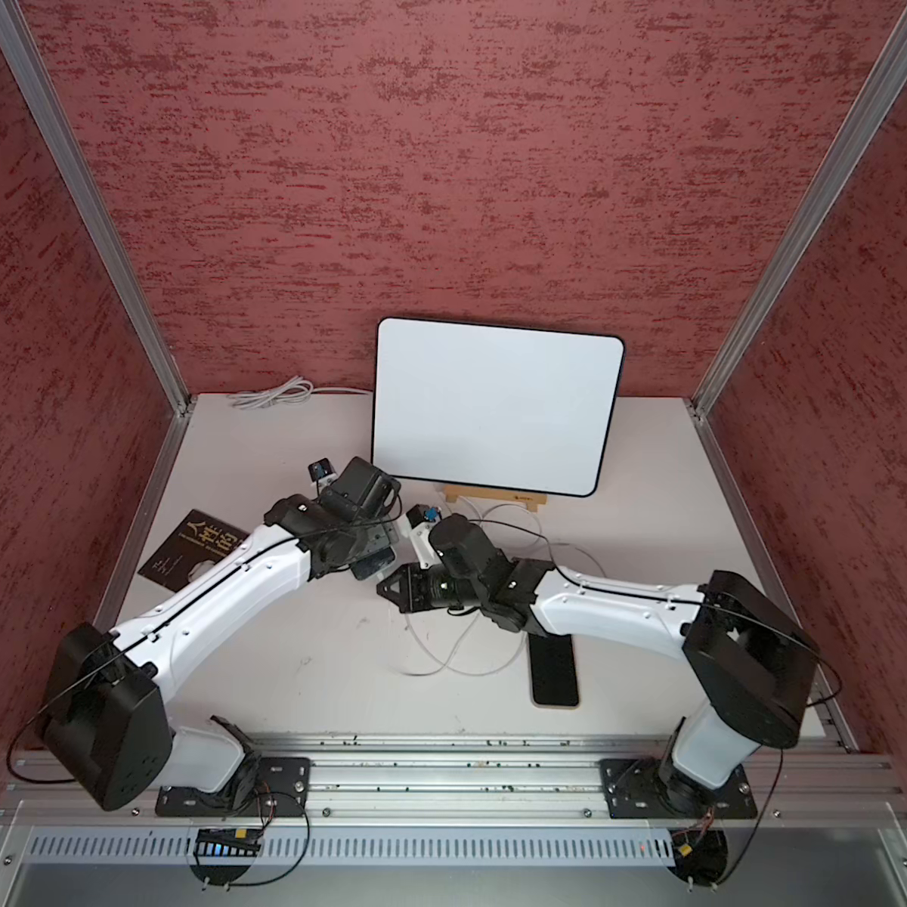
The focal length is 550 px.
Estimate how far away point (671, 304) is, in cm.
107.9
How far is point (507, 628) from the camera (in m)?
0.646
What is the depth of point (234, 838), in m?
0.723
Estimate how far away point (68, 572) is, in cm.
87.7
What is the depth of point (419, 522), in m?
0.770
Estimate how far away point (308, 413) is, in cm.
122.9
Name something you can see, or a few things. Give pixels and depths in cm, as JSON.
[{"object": "white slotted cable duct", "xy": [47, 846], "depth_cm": 71.0}, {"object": "coiled white cable at back", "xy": [244, 400], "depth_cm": 119.3}]
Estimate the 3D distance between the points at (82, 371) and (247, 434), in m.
0.344
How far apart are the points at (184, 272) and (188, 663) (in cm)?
80.6
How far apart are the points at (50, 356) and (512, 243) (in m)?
0.777
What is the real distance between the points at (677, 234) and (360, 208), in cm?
55.8
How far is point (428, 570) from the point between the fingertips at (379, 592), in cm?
11.1
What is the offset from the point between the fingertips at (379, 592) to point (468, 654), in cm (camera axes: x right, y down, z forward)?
13.8, 11.4, 5.3
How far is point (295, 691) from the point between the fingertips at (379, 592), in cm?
20.3
